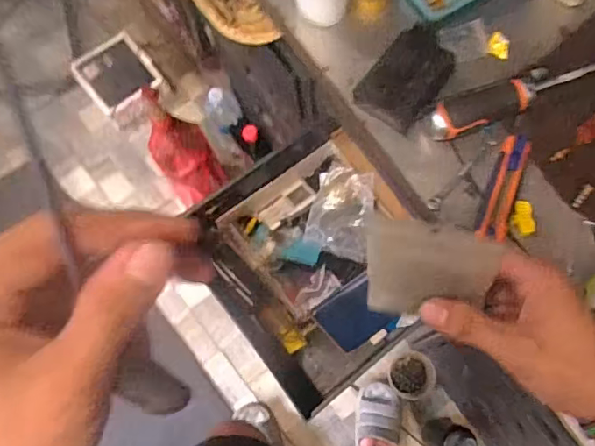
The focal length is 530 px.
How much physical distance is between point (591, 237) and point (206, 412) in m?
1.140

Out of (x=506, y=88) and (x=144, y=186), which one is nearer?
(x=506, y=88)

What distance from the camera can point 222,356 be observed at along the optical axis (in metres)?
1.426

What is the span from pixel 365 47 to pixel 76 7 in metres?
1.280

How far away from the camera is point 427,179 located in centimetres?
54.6

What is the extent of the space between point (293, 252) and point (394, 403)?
0.731 m

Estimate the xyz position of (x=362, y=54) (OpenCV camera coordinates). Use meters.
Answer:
(0.075, -0.178, 0.598)

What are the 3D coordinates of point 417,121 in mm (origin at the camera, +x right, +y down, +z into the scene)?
(132, -108, 575)

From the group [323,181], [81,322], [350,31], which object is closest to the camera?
[81,322]

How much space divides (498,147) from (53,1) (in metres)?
1.430

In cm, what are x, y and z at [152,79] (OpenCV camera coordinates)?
(-35.7, -36.4, 157.3)

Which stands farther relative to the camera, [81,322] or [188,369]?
[188,369]

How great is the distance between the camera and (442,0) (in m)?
0.596

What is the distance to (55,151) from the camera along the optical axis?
160.5 centimetres

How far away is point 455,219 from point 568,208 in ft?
0.401

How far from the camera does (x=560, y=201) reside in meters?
0.530

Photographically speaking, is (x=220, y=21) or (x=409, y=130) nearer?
(x=409, y=130)

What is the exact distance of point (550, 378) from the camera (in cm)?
27.6

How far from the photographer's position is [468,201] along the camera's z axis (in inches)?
21.39

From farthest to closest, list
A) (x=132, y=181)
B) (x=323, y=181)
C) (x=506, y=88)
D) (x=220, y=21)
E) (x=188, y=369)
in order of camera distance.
(x=132, y=181), (x=188, y=369), (x=323, y=181), (x=220, y=21), (x=506, y=88)

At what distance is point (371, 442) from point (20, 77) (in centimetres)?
136.0

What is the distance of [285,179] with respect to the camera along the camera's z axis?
844 millimetres

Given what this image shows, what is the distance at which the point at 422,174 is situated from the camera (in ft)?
1.805
